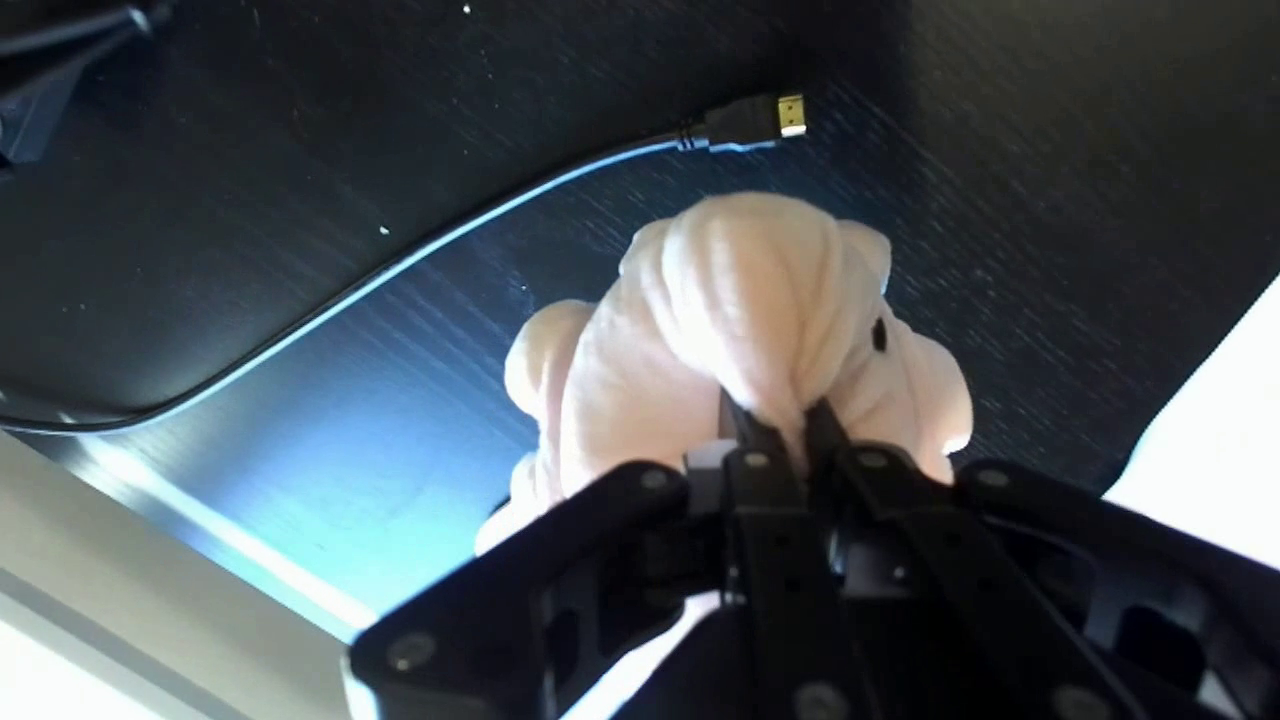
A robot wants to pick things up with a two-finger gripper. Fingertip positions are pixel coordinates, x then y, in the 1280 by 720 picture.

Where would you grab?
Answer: [[717, 70], [724, 173]]

